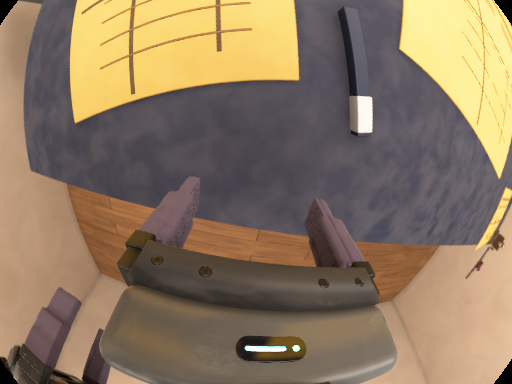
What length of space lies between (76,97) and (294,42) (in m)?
0.282

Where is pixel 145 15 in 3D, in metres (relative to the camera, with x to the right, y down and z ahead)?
(-0.122, -0.195, 0.108)

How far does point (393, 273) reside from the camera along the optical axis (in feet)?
5.194

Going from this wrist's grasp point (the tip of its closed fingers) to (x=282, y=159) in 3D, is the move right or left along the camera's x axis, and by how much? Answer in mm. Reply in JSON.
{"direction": "right", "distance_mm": 30}

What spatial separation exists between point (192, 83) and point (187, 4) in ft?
0.320

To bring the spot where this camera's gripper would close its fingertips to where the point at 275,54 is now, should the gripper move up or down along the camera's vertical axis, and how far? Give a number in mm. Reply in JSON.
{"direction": "up", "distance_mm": 143}

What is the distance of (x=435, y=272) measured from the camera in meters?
1.420

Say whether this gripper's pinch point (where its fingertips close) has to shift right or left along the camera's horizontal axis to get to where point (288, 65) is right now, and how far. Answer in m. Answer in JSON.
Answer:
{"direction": "right", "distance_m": 0.032}

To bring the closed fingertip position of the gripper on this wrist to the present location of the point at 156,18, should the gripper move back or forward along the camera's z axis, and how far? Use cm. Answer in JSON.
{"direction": "back", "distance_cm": 4.0}

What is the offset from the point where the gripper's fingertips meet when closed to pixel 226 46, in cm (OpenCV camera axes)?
(-2.9, -15.1, -1.4)

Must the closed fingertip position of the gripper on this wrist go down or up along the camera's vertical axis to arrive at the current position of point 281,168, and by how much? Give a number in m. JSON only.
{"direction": "up", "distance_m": 0.035}

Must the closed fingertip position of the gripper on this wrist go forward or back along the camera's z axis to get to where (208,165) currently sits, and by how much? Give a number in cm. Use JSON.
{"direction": "forward", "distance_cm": 4.8}

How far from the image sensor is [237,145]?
0.631ft

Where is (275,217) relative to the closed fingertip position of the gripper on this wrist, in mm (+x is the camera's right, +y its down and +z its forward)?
(26, 24, 84)

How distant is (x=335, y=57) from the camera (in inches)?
5.76

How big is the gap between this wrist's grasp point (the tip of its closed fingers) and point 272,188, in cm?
6.8

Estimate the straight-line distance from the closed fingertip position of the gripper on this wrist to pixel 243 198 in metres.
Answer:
0.071

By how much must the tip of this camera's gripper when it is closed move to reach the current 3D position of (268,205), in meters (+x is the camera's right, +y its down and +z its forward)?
(0.016, 0.008, 0.075)

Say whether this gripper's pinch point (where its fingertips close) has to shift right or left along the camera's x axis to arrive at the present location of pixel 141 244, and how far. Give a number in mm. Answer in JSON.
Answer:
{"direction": "left", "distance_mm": 50}
